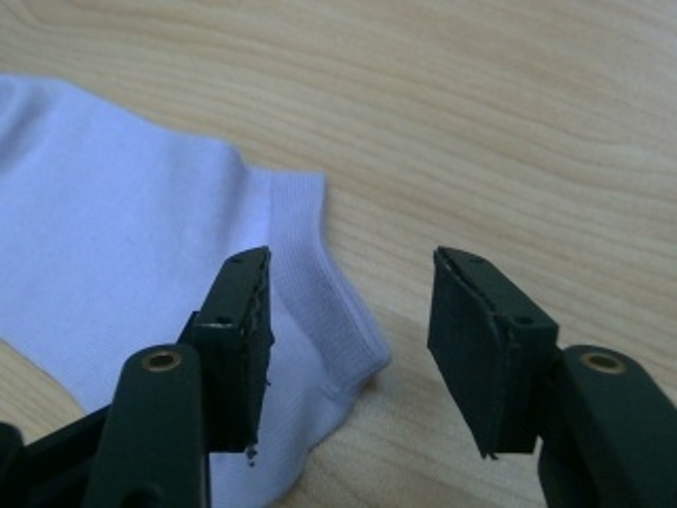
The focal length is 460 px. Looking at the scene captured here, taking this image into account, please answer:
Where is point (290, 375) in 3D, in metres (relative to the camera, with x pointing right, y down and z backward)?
(-0.012, 0.031, -0.116)

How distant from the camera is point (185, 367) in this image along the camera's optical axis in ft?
0.211

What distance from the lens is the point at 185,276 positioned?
0.432 ft

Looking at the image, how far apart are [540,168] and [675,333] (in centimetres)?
6.0

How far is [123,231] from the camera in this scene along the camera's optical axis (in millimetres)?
137

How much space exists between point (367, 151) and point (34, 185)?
4.31 inches

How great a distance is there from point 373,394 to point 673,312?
3.41 inches

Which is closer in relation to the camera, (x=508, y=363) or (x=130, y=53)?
(x=508, y=363)

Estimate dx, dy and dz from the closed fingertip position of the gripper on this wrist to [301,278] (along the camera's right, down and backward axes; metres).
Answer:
(-0.012, 0.000, -0.008)

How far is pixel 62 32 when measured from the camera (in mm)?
179

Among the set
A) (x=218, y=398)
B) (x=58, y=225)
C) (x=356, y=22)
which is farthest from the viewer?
(x=356, y=22)

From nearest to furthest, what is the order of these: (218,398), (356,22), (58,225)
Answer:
(218,398) < (58,225) < (356,22)

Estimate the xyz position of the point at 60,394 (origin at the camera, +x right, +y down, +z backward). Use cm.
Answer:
(-7.3, 3.7, -11.6)

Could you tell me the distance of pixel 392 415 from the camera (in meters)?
0.117

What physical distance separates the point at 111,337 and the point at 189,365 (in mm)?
72

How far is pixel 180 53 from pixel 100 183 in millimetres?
63

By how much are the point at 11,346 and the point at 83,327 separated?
20 mm

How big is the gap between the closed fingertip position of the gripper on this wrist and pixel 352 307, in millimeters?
10

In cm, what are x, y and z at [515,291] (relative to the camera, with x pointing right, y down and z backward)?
(3.0, 0.6, -8.0)

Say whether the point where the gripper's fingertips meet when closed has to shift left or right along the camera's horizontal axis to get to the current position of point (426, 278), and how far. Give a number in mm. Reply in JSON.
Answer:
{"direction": "right", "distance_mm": 23}

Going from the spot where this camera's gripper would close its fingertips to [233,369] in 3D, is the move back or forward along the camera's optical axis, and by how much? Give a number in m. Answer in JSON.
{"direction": "back", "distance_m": 0.043}

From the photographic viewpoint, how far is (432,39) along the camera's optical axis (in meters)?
0.178

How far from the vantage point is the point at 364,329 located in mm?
117

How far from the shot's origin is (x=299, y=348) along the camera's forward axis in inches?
4.63

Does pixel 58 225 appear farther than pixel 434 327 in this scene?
Yes

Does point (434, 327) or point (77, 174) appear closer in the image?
point (434, 327)

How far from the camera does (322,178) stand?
0.144 meters
